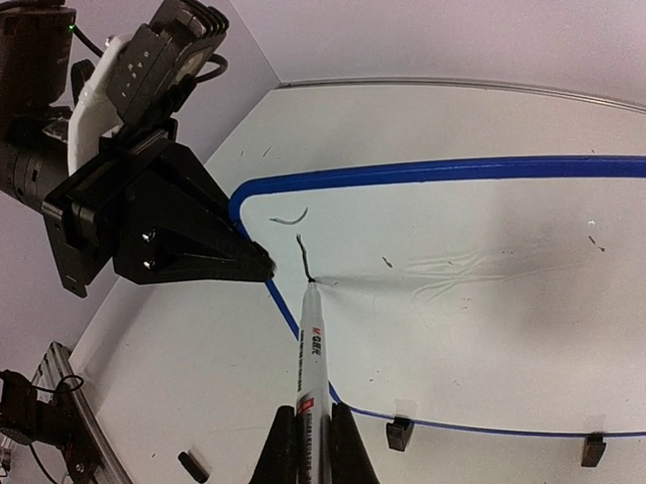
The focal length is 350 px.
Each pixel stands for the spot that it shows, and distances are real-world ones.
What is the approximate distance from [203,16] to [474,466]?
0.321 meters

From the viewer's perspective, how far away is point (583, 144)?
0.317m

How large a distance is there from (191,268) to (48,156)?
0.325 ft

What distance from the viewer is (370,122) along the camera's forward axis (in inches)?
20.06

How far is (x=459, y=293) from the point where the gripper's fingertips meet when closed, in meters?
0.081

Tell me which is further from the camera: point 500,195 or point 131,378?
point 131,378

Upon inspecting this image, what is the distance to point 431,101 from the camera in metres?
0.480

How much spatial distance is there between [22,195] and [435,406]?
0.294 metres

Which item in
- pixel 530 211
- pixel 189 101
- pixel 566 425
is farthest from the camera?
pixel 189 101

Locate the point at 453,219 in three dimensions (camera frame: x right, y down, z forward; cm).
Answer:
(5.0, -0.9, 11.7)

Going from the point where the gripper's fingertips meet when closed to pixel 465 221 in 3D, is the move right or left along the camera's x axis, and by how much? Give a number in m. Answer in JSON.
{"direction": "right", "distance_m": 0.052}

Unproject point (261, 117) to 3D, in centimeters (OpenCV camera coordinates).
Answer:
(-10.7, -25.9, 67.7)

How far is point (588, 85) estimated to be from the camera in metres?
0.359

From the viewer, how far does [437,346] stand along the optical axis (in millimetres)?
169

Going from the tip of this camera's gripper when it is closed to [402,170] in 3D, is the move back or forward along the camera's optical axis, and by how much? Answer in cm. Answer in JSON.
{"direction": "forward", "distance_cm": 1.9}

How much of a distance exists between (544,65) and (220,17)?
496mm

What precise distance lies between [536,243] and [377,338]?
104 mm

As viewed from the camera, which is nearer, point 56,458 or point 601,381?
point 601,381

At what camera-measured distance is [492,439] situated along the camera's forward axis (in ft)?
0.715

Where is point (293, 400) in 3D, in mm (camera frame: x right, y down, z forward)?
(-20, 152, 313)

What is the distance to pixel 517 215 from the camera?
105 mm

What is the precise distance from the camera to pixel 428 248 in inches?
5.17

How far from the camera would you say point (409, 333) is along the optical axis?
0.561 feet

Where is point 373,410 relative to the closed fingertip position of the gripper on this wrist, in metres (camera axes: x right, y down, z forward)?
(0.045, 0.083, 0.160)

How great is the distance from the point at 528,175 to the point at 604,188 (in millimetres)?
28

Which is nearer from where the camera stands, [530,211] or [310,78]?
[530,211]

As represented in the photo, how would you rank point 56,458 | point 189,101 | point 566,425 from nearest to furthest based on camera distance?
1. point 566,425
2. point 56,458
3. point 189,101
